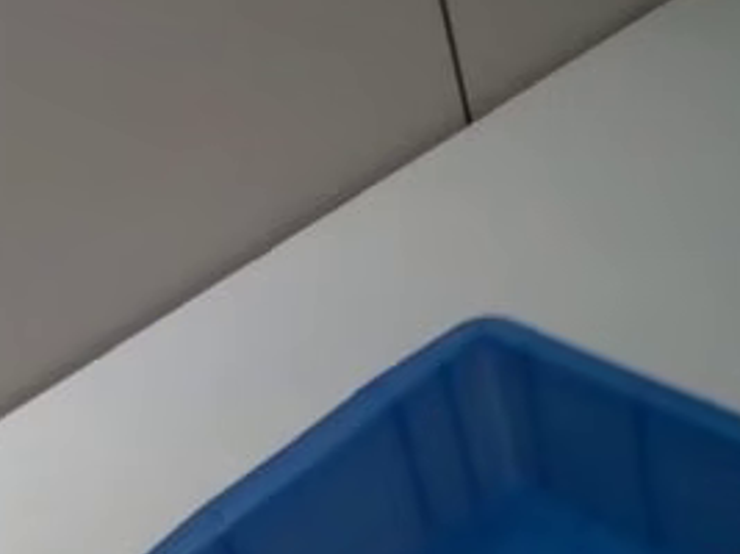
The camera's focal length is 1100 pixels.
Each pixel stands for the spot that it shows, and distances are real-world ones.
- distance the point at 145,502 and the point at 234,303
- 0.14 metres
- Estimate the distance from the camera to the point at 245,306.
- 0.57 metres
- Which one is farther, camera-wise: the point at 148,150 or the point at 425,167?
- the point at 425,167
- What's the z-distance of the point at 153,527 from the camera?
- 0.44 metres
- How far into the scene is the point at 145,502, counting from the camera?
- 0.45 metres
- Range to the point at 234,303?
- 0.57 metres
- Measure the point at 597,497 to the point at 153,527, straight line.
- 0.17 metres
